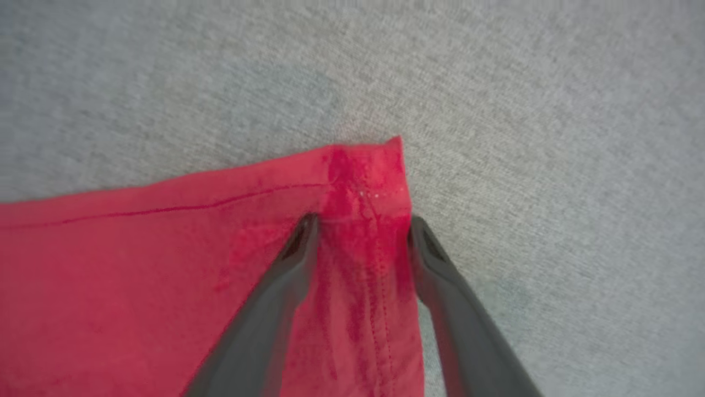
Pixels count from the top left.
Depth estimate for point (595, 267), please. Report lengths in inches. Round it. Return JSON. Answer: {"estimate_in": 4}
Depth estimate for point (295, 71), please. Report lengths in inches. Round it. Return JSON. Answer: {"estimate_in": 3}
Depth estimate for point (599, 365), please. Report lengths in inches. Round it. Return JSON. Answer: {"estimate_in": 5}
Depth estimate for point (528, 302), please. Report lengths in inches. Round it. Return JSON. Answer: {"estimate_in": 4}
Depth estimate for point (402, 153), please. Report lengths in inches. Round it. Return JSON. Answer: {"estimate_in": 3}
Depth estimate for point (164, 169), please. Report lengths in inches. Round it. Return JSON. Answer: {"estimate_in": 3}
